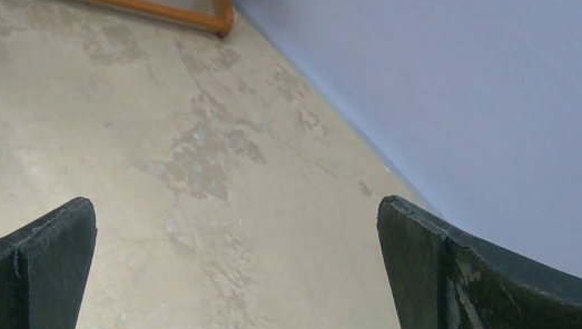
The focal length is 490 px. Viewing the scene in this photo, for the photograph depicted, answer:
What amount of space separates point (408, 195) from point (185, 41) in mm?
388

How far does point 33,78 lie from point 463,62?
529 millimetres

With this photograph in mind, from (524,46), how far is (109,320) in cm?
54.7

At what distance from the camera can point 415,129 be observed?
2.345 ft

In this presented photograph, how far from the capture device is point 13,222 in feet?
1.370

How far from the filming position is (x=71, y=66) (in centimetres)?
55.7

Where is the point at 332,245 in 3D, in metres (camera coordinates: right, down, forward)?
(0.047, 0.095, 0.582)

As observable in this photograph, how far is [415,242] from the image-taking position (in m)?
0.126

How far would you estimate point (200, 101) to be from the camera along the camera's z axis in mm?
625

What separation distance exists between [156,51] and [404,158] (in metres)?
0.390

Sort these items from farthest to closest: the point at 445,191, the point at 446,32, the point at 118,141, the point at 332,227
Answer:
the point at 445,191 > the point at 446,32 > the point at 332,227 > the point at 118,141

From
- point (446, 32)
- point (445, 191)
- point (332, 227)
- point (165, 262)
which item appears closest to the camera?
point (165, 262)

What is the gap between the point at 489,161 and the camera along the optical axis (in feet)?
2.187

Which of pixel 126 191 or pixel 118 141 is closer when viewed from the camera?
pixel 126 191

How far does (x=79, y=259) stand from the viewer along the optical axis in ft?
0.423

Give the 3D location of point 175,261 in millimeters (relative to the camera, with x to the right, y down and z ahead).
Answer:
(-116, 97, 472)

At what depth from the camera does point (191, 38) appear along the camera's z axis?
0.694 meters

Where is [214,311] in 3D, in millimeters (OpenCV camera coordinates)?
(-75, 141, 461)

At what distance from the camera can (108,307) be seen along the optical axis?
0.415 metres

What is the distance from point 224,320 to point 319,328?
106 mm

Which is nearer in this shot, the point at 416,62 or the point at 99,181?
the point at 99,181

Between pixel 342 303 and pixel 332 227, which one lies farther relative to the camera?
pixel 332 227

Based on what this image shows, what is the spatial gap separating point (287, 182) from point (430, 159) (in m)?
0.232
